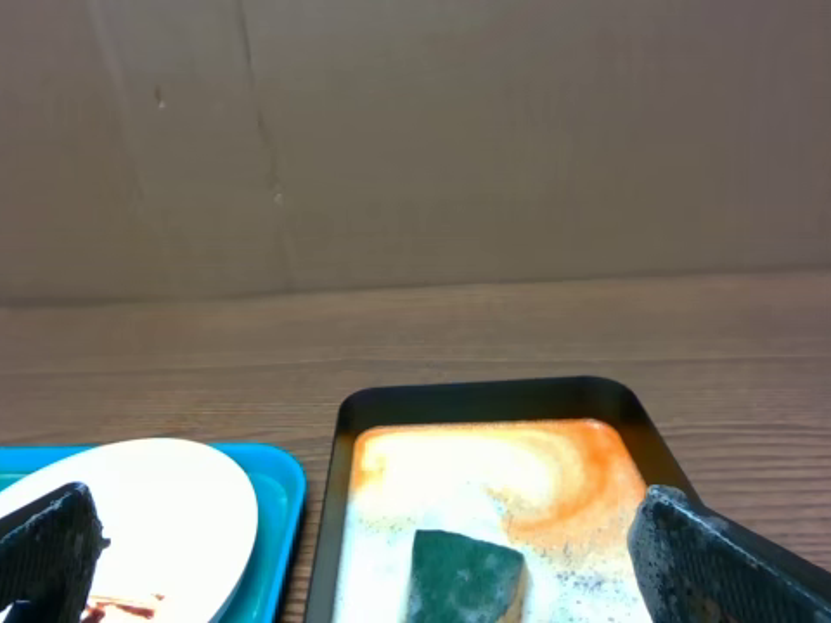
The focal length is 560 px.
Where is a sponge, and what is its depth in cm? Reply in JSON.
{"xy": [468, 573], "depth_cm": 25.6}
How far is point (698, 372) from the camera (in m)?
0.429
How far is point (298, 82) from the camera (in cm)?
54.1
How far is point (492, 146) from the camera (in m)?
0.549
